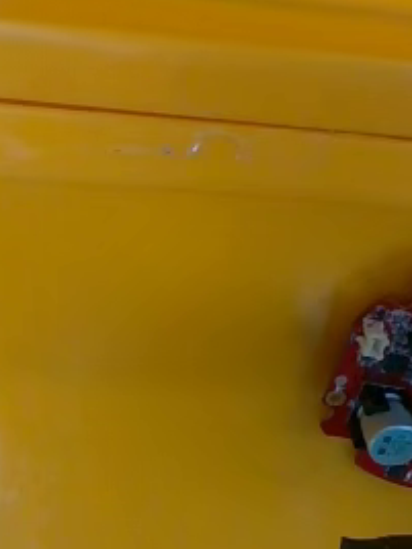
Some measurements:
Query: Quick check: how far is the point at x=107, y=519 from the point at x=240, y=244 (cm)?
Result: 10.5
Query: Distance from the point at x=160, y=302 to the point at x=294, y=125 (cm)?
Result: 9.6
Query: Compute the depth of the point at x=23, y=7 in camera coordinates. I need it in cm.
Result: 16.4
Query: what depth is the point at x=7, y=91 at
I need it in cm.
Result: 14.7
